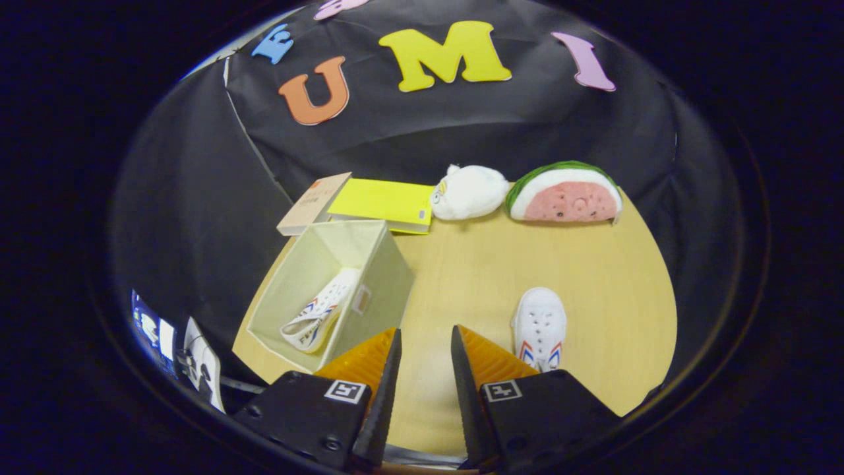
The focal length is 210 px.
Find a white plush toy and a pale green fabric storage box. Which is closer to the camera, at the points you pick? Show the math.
White plush toy: pixel (469, 192), depth ≈ 46.4 cm
Pale green fabric storage box: pixel (386, 278), depth ≈ 33.0 cm
Depths: 33.0 < 46.4
Closer: pale green fabric storage box
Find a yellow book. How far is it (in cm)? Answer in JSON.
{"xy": [386, 203], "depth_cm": 52.2}
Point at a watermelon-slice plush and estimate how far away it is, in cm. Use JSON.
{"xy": [566, 193], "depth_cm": 37.8}
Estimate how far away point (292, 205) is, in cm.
94.8
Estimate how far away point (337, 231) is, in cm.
37.9
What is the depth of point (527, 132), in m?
0.549
